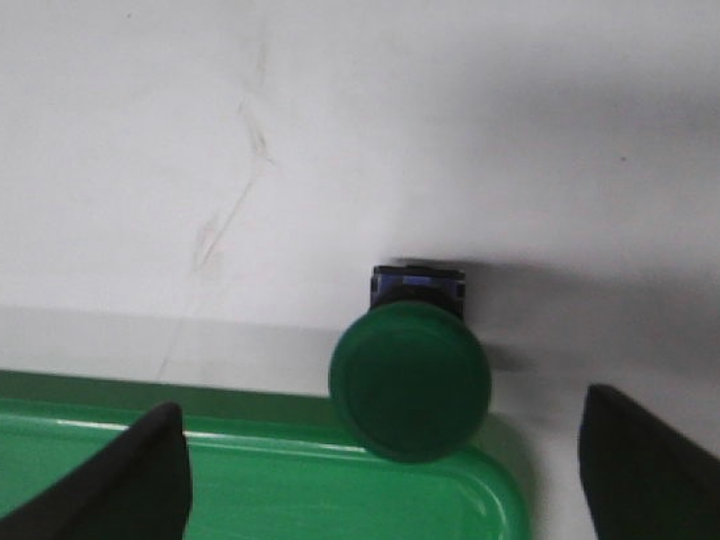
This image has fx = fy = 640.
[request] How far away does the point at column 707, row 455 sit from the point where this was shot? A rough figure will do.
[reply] roughly 0.09 metres
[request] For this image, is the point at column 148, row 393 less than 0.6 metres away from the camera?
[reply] yes
